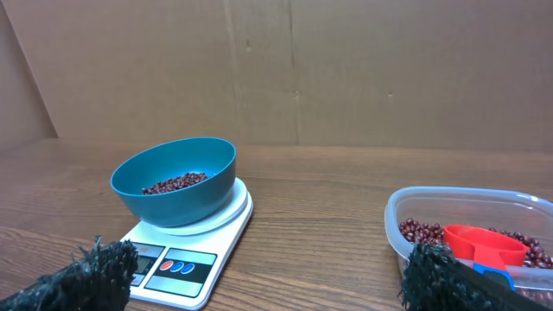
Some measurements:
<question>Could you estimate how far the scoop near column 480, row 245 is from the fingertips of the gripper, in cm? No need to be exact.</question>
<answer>24 centimetres</answer>
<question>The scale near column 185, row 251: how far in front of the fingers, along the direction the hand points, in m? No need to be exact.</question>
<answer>0.19 metres</answer>
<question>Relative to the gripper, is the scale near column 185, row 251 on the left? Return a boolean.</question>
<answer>True</answer>
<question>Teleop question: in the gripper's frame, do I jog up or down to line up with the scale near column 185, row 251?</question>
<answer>Down</answer>
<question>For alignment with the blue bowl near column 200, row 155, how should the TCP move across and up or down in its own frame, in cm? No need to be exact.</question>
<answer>Left by 13 centimetres, down by 13 centimetres</answer>
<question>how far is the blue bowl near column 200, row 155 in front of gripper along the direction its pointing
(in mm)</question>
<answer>354 millimetres</answer>
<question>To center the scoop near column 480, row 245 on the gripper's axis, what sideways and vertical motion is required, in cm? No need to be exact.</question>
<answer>Right by 18 centimetres, down by 10 centimetres</answer>
